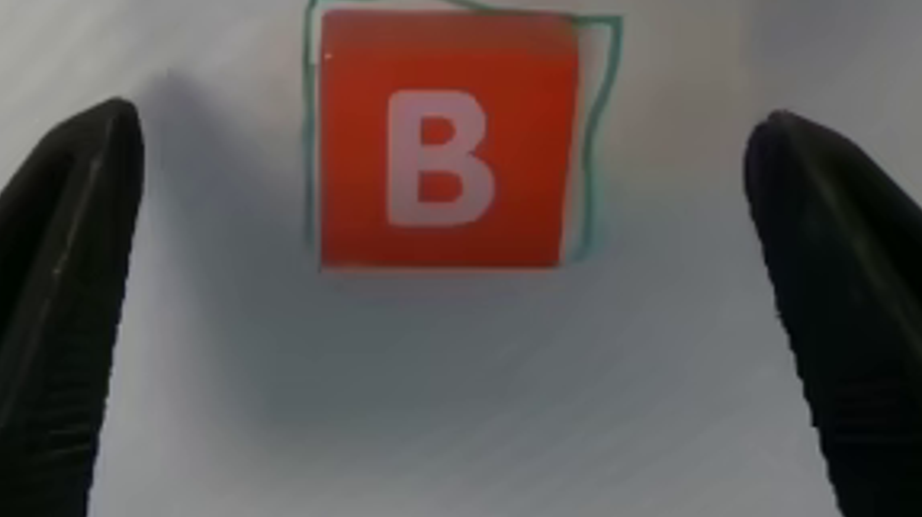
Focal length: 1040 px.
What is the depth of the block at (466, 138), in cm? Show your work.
True size ~ 3.0 cm
Edges: (319, 138), (573, 138)
Size in pixels = 573 - 319 = 254 px
Distance from the camera = focal length * true size / size in pixels = 1040 * 3.0 / 254 = 12.3 cm
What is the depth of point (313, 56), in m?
0.134
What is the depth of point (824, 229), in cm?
10.0
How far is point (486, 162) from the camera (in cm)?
12.5
